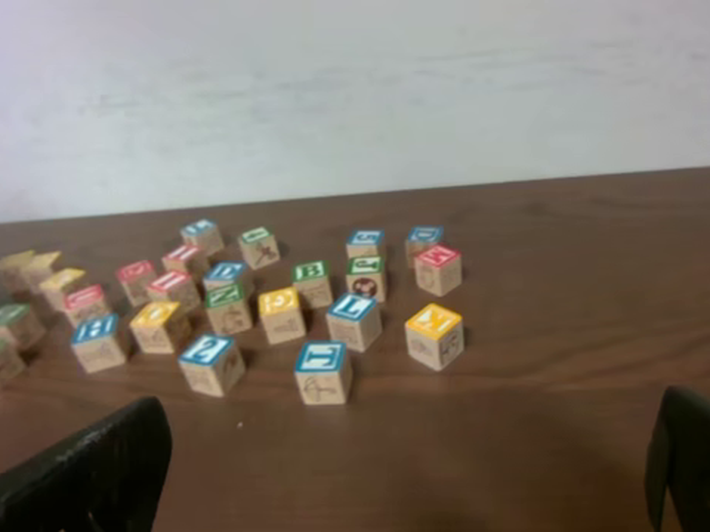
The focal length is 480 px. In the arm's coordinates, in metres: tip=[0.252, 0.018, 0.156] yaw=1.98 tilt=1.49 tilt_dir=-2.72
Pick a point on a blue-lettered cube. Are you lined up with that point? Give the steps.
Blue-lettered cube: at (209, 361)
Spot straight below the gripper: below the image
Offset right in the image ≈ -0.151 m
Offset up in the image ≈ 0.184 m
Image right, in the arm's axes = (cos(yaw), sin(yaw)) = (cos(1.98), sin(1.98)) = (-0.398, 0.917)
Image up, in the arm's axes = (-sin(yaw), cos(yaw)) = (-0.917, -0.398)
Move = offset right × image right + offset up × image up = -0.151 × (-0.398, 0.917) + 0.184 × (-0.917, -0.398) = (-0.109, -0.212) m
Goal = tip + move = (0.252, 0.018) + (-0.109, -0.212) = (0.143, -0.194) m
Length of the move = √((-0.109)² + (-0.212)²) = 0.238 m
Lined up (within 0.02 m)? 0.238 ≥ 0.02, so no
